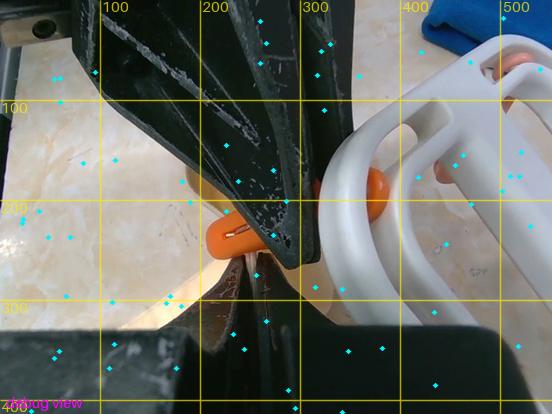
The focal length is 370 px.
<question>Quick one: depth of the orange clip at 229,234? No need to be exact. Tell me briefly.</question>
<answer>It's about 0.13 m away.</answer>
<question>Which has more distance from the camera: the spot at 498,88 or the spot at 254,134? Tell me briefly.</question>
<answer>The spot at 498,88 lies farther out.</answer>
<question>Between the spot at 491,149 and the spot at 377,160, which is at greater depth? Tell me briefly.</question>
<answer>The farther one is the spot at 377,160.</answer>
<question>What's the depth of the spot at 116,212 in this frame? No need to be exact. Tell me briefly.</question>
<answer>The camera is 0.26 m from the spot at 116,212.</answer>
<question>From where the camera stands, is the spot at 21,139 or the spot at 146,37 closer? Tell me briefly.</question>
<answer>The spot at 146,37 is in front.</answer>
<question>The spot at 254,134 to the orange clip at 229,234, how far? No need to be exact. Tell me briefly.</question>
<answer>I'd say 0.05 m.</answer>
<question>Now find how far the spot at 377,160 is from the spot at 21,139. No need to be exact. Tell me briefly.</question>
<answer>Approximately 0.27 m.</answer>
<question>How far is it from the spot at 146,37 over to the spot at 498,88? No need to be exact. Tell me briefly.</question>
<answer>About 0.10 m, straight-line.</answer>
